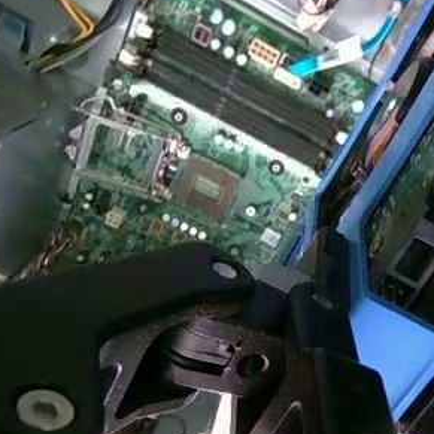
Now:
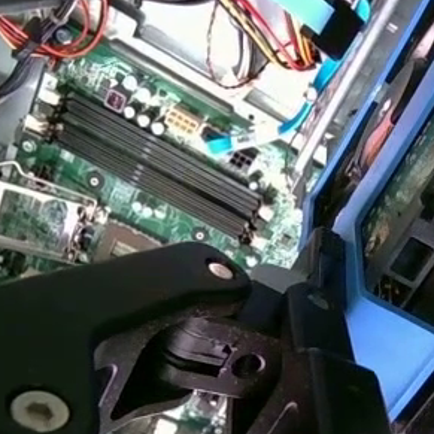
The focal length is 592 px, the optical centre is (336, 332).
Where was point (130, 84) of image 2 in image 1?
[216, 17]
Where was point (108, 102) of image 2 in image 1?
[194, 36]
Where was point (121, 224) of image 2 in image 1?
[202, 158]
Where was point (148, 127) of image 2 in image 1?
[232, 58]
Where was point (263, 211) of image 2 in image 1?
[339, 137]
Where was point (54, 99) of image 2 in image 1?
[147, 32]
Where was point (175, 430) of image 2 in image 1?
hidden
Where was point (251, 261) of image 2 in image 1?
hidden
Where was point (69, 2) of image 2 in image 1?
out of view
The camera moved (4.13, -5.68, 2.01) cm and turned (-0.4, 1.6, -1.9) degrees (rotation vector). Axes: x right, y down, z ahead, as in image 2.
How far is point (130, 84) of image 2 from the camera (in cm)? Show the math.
In image 1: (216, 17)
Lens distortion: small
Corrected for the turn = (216, 17) rotated by (0.4, -1.6, 1.9) degrees = (209, 6)
Parallax in x = 209 − 130 = 79 px
Pixels from centre = 209 − 336 = -127 px
Depth = (focal length × move right − pixels from centre × move ahead) / parallax = (592 × 4.13 − (-127) × 2.01) / 79 = (2444.96 − (-255.27)) / 79 = 2700.23 / 79 = 34.2 cm
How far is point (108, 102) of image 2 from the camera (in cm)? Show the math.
In image 1: (194, 36)
Lens distortion: small
Corrected for the turn = (194, 36) rotated by (0.4, -1.6, 1.9) degrees = (186, 24)
Parallax in x = 186 − 108 = 78 px
Pixels from centre = 186 − 336 = -150 px
Depth = (focal length × move right − pixels from centre × move ahead) / parallax = (592 × 4.13 − (-150) × 2.01) / 78 = (2444.96 − (-301.5)) / 78 = 2746.46 / 78 = 35.2 cm
